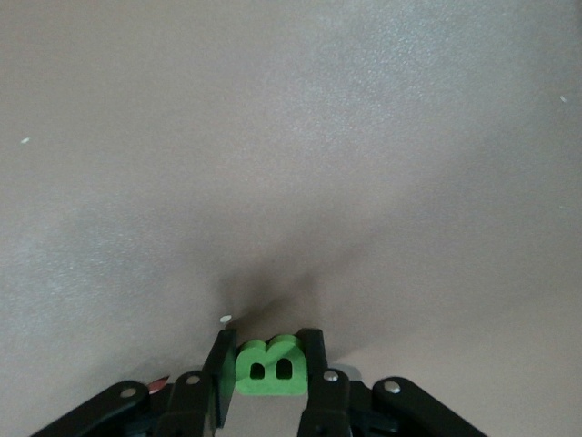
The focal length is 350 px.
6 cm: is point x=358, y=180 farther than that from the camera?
Yes.
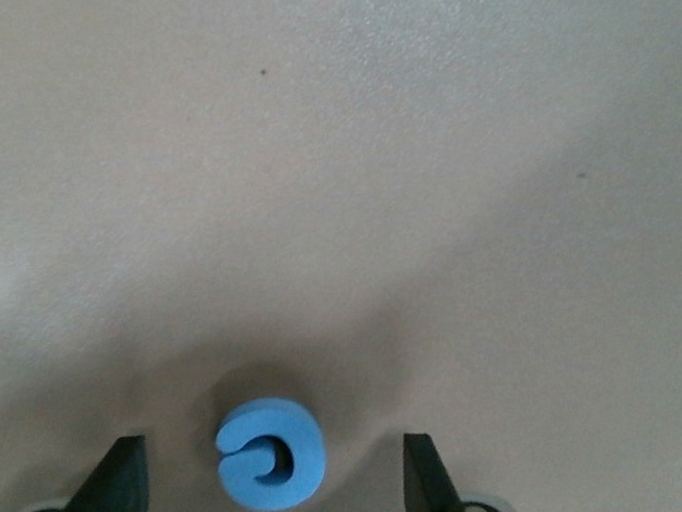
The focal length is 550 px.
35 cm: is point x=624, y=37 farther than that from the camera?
No.
